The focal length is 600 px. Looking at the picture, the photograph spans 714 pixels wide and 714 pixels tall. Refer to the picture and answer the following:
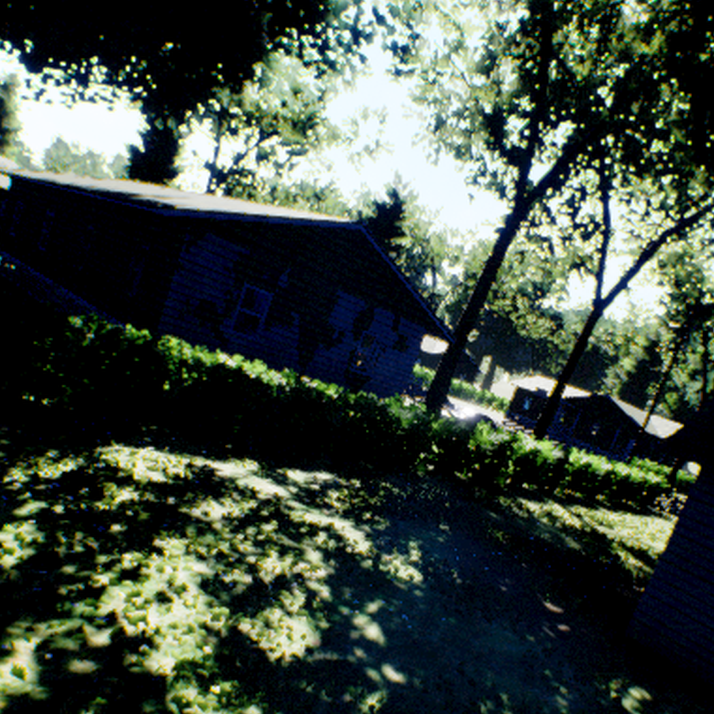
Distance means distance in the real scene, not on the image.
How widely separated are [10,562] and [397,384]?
18824 millimetres

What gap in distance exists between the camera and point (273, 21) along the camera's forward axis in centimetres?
1980

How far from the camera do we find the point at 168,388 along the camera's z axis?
1368 centimetres

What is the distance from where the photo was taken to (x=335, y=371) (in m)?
22.1

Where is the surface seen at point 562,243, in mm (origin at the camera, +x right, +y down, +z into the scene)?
(8179, -4359, 23937)

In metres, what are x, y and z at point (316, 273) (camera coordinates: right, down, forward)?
(-1.23, -2.59, 20.68)

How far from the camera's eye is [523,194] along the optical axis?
25.4 meters

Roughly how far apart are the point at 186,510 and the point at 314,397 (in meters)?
6.11

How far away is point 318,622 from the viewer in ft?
22.0

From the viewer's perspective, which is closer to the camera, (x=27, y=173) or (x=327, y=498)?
(x=327, y=498)

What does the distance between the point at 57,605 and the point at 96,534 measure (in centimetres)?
165

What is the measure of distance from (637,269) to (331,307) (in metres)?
13.8

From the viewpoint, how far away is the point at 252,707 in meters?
4.86

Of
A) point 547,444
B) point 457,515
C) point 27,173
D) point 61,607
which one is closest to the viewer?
point 61,607

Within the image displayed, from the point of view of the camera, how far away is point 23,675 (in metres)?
4.48

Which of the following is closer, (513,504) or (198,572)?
(198,572)

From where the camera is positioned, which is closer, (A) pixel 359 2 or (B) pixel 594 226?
(A) pixel 359 2

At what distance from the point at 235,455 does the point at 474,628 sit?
6687 millimetres

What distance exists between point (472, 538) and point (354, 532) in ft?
11.6

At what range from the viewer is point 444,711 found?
5618mm

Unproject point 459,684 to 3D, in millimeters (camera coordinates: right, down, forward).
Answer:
(1144, 3699, 6225)

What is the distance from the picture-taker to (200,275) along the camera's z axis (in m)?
18.3

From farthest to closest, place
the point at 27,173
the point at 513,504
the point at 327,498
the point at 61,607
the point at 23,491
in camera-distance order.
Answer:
the point at 27,173 > the point at 513,504 > the point at 327,498 > the point at 23,491 > the point at 61,607
